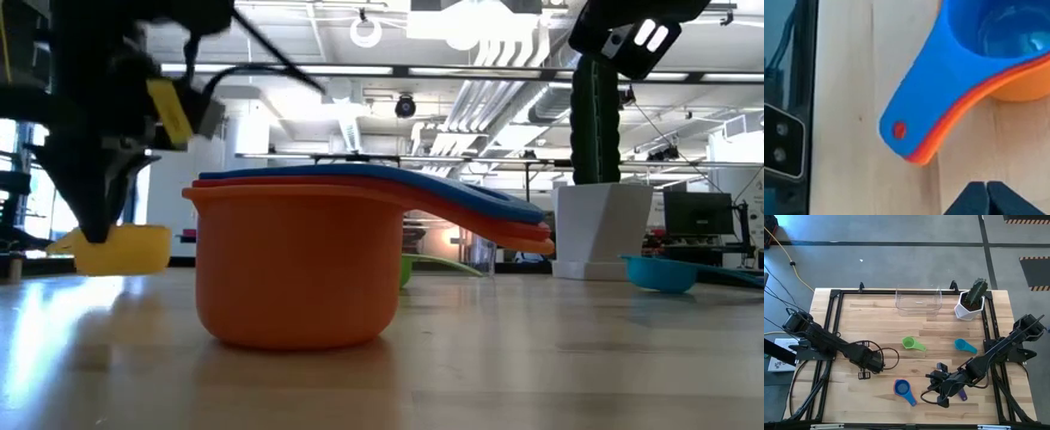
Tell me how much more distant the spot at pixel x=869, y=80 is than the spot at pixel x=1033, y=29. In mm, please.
Around 60 millimeters
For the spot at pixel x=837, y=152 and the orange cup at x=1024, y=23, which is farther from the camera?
The spot at pixel x=837, y=152
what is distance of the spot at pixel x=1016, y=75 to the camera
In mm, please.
Around 203 millimeters
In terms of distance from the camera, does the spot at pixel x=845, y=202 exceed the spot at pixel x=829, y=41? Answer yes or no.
No
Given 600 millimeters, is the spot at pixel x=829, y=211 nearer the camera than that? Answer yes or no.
Yes
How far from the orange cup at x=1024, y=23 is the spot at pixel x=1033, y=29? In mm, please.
Around 7 millimeters
